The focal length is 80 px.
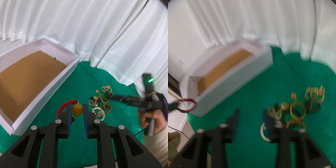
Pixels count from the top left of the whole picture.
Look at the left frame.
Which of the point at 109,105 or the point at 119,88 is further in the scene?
the point at 119,88

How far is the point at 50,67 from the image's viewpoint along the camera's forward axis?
0.428 m

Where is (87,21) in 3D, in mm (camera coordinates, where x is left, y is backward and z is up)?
(-37, -434, 439)

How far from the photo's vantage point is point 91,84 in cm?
50.9

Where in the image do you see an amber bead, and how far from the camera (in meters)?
(77, 109), 0.109 meters

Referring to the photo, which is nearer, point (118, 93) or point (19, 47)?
point (19, 47)

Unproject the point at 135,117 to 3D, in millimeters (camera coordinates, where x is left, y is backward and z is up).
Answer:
(-429, -512, -271)

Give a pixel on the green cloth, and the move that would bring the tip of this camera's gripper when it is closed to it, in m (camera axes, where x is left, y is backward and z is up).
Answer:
(77, 82), offset (0.025, -0.327, 0.044)

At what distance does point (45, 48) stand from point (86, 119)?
54.7cm

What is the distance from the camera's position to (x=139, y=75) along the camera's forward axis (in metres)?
0.715

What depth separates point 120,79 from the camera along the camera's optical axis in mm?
713

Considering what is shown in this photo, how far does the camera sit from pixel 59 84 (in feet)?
1.172

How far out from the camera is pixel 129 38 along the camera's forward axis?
0.499 metres

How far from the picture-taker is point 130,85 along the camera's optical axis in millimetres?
857

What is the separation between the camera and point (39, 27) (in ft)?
1.317

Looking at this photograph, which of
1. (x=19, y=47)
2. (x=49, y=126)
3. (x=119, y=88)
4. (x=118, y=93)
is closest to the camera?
(x=49, y=126)

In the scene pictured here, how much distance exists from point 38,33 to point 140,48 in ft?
2.789

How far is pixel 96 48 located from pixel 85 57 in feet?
0.367

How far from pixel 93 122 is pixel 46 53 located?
1.819 ft

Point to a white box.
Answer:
(46, 93)
